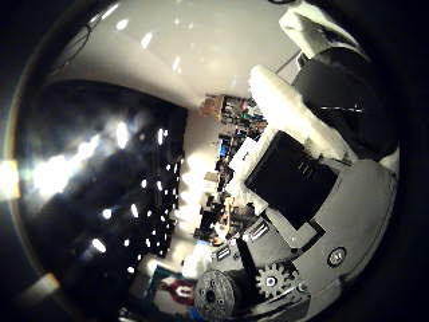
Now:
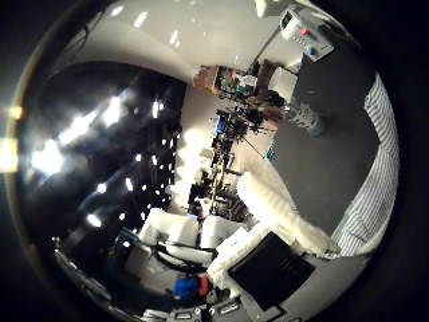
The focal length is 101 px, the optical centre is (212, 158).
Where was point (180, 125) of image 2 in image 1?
[183, 150]
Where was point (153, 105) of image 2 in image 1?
[158, 130]
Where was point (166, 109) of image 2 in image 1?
[170, 134]
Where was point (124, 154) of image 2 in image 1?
[129, 179]
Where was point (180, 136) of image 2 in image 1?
[183, 160]
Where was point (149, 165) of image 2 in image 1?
[154, 191]
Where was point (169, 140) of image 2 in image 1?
[173, 165]
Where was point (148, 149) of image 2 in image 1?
[153, 174]
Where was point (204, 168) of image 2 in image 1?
[210, 192]
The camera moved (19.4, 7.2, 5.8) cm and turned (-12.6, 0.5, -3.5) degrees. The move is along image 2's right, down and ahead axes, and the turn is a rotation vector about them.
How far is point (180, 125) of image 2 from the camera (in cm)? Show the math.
Same point in image 1: (183, 150)
Lens distortion: small
Corrected for the turn = (183, 150) rotated by (12.6, -0.5, 3.5) degrees = (182, 125)
Shift in x = 182 - 180 = 2 px, too small to triangulate
Estimated depth ≈ 630.0 cm
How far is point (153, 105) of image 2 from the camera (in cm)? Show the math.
Same point in image 1: (158, 130)
Lens distortion: too large to triangulate
Estimated depth ≈ 355.4 cm
